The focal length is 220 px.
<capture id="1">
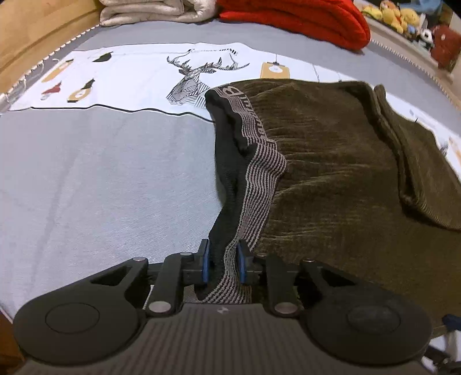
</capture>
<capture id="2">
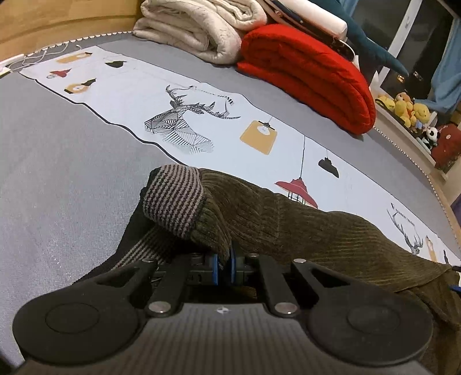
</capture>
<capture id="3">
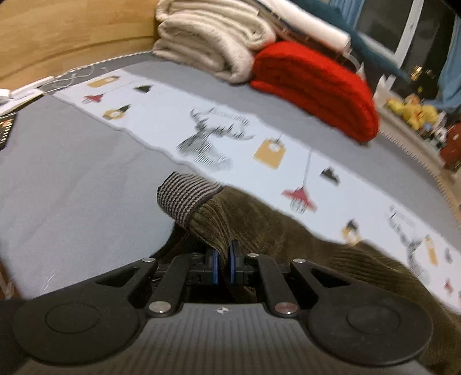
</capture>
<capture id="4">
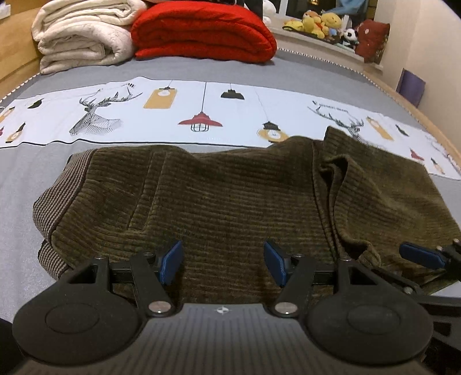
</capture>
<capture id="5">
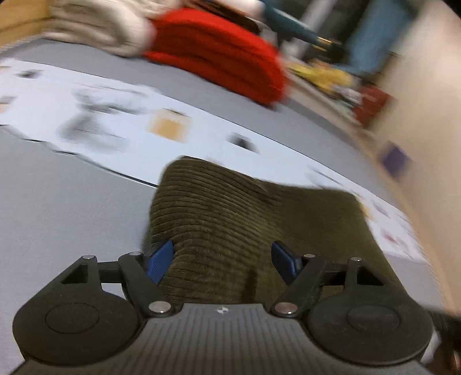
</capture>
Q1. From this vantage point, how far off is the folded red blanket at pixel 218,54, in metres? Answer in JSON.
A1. {"value_m": 0.642}

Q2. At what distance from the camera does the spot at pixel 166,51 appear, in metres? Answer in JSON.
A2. {"value_m": 0.638}

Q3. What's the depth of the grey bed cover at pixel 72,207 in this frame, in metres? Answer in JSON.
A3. {"value_m": 0.199}

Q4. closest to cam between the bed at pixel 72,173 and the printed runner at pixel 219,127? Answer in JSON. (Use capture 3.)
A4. {"value": "bed"}

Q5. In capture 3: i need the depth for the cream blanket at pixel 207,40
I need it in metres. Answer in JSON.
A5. {"value_m": 0.725}

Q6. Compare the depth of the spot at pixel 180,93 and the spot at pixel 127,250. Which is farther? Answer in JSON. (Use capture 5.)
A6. {"value": "spot at pixel 180,93"}

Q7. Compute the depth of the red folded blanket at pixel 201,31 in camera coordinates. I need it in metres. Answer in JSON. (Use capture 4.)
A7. {"value_m": 0.632}

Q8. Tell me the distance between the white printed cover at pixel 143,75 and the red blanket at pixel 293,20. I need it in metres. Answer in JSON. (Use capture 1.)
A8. {"value_m": 0.589}

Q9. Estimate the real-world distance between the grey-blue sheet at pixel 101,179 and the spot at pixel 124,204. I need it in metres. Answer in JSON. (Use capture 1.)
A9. {"value_m": 0.052}

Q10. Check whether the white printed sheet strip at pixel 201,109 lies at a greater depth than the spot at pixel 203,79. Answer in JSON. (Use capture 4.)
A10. {"value": false}

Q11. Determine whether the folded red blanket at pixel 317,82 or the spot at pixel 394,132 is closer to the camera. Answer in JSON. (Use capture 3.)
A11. {"value": "folded red blanket at pixel 317,82"}

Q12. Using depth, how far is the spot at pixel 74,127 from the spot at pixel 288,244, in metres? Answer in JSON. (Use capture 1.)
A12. {"value_m": 0.345}

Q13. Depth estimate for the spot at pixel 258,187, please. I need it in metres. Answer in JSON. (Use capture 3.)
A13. {"value_m": 0.401}

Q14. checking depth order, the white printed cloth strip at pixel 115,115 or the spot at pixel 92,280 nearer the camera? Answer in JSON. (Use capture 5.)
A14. {"value": "spot at pixel 92,280"}

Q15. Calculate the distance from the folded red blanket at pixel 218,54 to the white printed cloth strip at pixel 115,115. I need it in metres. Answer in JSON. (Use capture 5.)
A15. {"value_m": 0.491}

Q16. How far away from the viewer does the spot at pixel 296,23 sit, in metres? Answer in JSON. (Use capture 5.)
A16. {"value_m": 0.683}

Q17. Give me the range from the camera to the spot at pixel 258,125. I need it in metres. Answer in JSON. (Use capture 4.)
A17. {"value_m": 0.396}

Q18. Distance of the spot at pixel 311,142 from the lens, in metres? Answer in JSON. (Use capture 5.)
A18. {"value_m": 0.749}

